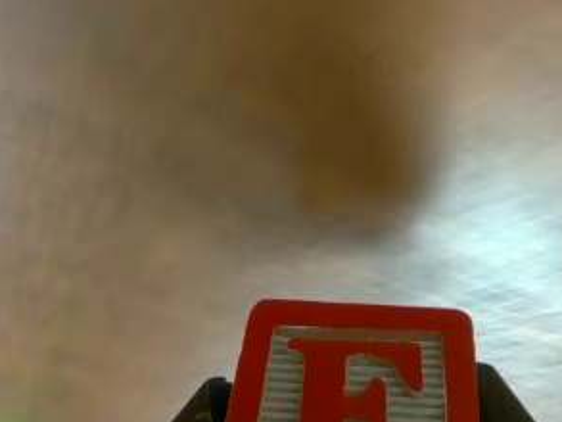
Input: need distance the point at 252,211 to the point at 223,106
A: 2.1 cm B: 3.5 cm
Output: A
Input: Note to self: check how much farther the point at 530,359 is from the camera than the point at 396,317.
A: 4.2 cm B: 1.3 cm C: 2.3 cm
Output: A
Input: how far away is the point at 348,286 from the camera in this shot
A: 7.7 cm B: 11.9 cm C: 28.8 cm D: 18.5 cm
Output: B
